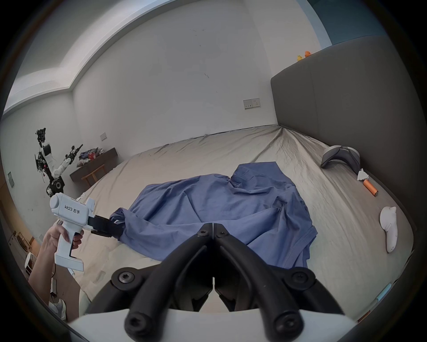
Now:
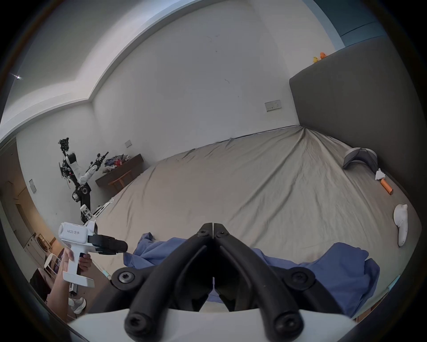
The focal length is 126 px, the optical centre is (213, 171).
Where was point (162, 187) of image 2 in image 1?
[130, 182]
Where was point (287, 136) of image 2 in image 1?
[263, 134]
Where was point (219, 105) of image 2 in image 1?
[196, 100]
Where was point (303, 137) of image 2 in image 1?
[279, 136]
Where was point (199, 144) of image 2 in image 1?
[174, 139]
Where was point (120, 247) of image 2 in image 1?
moved
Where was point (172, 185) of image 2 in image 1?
[139, 179]
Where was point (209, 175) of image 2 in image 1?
[177, 170]
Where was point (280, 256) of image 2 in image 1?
hidden
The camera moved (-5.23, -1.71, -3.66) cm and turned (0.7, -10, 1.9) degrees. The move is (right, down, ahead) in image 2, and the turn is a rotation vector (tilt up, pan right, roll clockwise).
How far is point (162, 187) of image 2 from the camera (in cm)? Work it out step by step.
Match in image 1: (130, 182)
Lens distortion: too large to triangulate
Depth by eye: about 81.2 cm
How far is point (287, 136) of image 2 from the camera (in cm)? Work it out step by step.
Match in image 1: (263, 134)
Lens distortion: too large to triangulate
Depth by eye: about 88.1 cm
